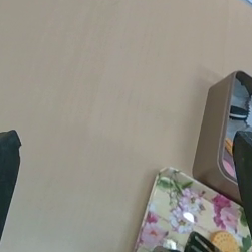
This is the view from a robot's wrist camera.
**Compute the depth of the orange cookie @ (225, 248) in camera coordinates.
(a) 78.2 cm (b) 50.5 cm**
(b) 50.5 cm

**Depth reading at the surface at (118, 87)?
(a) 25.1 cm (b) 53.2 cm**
(b) 53.2 cm

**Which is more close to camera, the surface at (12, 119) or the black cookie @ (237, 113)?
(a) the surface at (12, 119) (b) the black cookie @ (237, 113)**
(a) the surface at (12, 119)

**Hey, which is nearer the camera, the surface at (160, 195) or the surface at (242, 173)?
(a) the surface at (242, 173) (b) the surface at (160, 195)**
(a) the surface at (242, 173)

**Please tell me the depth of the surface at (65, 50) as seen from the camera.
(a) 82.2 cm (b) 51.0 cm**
(b) 51.0 cm

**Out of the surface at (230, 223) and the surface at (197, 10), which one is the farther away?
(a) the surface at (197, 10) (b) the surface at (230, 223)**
(a) the surface at (197, 10)

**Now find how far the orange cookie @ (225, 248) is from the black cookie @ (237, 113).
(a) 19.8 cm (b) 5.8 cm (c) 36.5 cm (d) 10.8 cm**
(a) 19.8 cm

